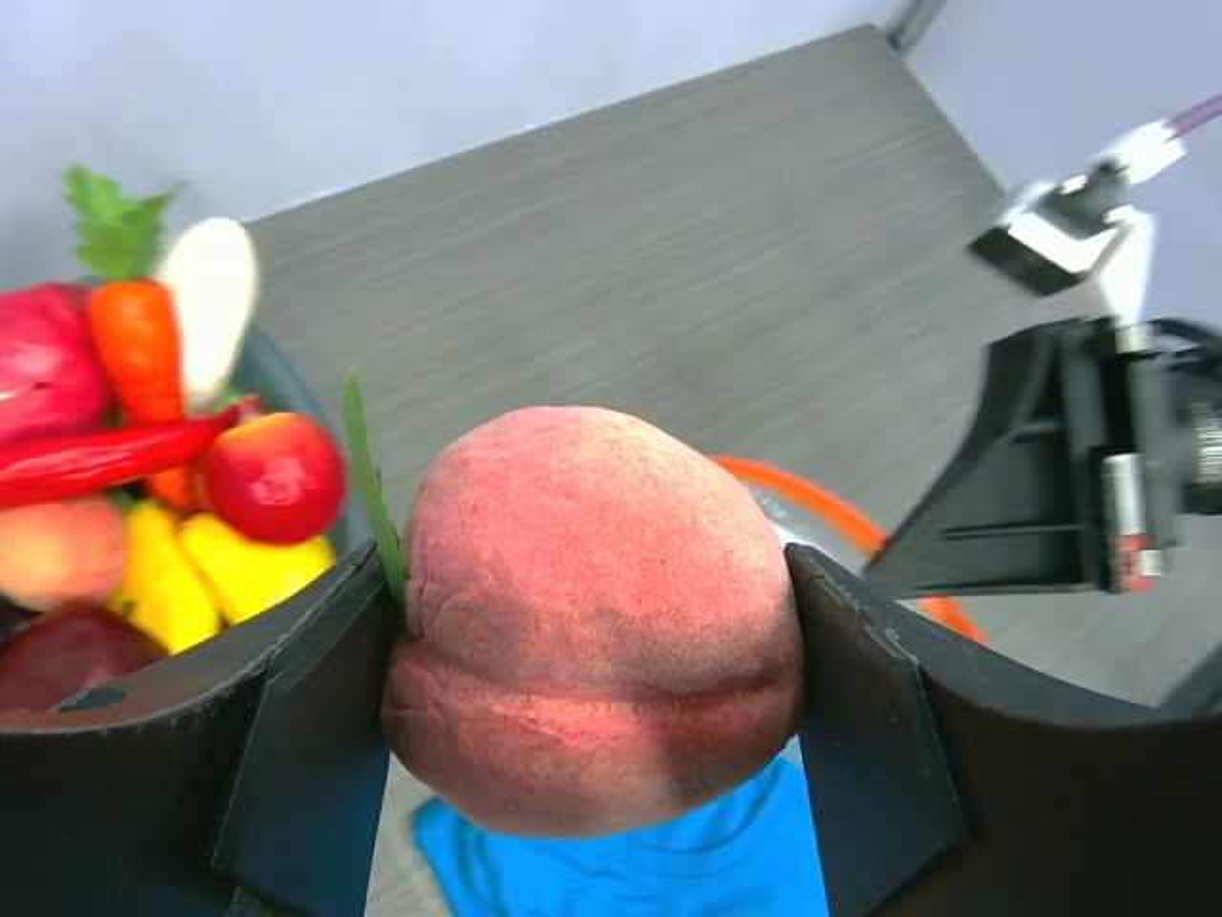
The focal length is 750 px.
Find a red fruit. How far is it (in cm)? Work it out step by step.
Location: (273, 476)
Endpoints: (260, 420), (291, 544)
Size in pixels = √((291 - 260)² + (544 - 420)²) = 128 px
Real size ≈ 6.9 cm
Distance = focal length × real size / size in pixels = 750 × 6.9 / 128 = 40.4 cm
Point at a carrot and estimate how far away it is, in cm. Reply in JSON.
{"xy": [140, 344], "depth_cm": 38.6}
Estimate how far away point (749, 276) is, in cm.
67.2
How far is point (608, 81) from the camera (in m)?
0.674
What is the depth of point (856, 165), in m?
0.748
